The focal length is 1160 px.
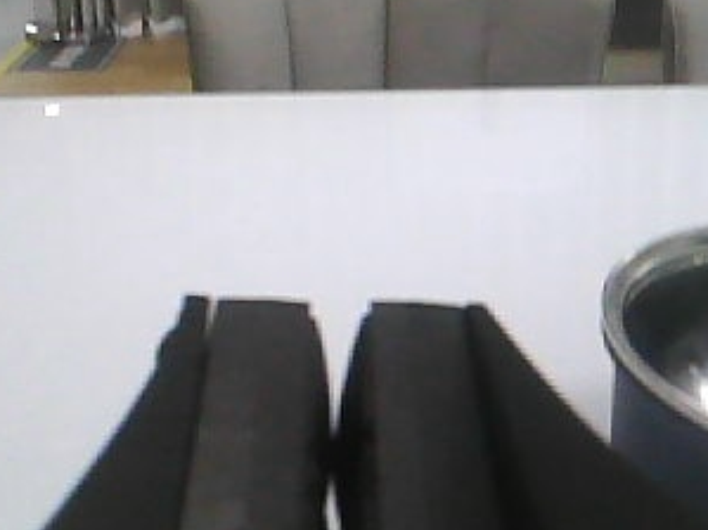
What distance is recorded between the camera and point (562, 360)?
0.540m

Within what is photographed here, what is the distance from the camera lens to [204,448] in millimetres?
95

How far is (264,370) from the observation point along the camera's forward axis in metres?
0.105

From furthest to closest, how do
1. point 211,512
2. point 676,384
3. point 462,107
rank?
point 462,107, point 676,384, point 211,512

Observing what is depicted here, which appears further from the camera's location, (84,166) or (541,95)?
(541,95)

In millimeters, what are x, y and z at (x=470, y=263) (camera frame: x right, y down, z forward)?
(62, -1, 633)

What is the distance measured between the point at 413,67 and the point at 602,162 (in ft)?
1.937

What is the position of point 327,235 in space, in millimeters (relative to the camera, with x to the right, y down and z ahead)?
(-15, -17, 670)

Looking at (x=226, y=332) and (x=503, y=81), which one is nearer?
(x=226, y=332)

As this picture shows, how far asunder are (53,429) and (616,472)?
435 millimetres

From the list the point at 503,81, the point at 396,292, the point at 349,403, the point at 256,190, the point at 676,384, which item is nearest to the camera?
the point at 349,403

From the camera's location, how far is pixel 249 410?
10.0 cm

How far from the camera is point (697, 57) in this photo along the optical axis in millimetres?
1223

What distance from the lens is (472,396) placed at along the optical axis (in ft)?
0.342

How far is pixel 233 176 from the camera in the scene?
2.471ft

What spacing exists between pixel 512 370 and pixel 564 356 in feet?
1.474

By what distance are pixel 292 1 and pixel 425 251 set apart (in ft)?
2.297

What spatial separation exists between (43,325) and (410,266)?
191 millimetres

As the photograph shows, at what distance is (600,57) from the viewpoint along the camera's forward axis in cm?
124.2

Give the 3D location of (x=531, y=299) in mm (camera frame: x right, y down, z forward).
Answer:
(89, 17, 596)

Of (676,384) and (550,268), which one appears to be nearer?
(676,384)

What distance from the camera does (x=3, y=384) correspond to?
1.736ft

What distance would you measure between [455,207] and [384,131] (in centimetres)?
14.7
